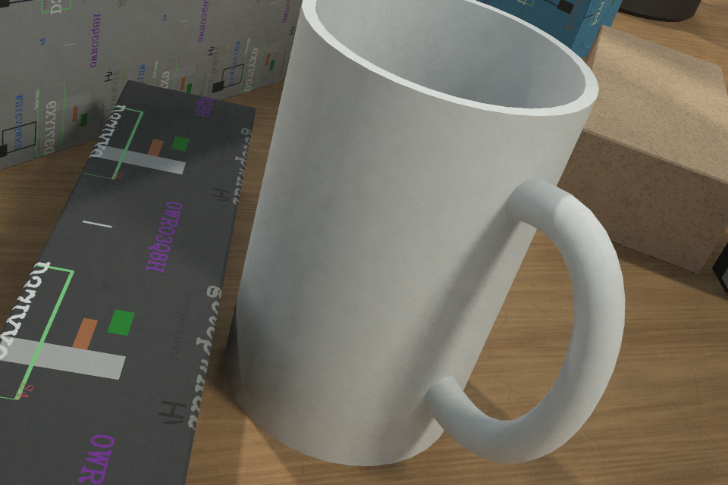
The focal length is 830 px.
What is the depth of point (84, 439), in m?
0.164
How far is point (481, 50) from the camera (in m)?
0.220
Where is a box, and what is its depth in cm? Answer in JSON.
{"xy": [654, 150], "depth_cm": 33.4}
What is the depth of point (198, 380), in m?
0.184
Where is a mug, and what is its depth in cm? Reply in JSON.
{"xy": [415, 233], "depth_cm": 17.8}
